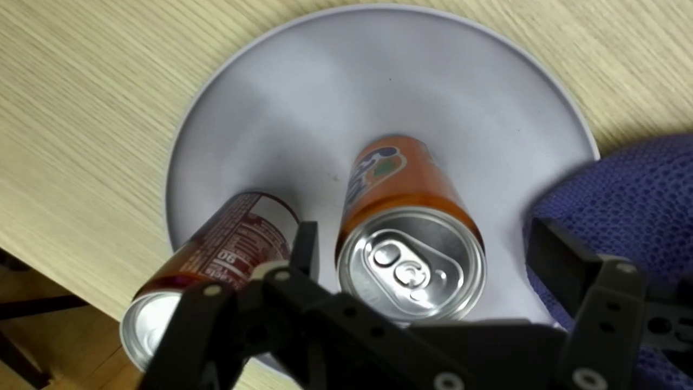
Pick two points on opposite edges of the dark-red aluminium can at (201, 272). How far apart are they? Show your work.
Real size ≈ 10.9 cm
Endpoints: (119, 335), (288, 207)
Size in the image = √((288 − 119)² + (335 − 207)²) = 212 px
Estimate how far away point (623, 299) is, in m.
0.092
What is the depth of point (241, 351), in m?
0.107
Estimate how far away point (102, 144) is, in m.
0.251
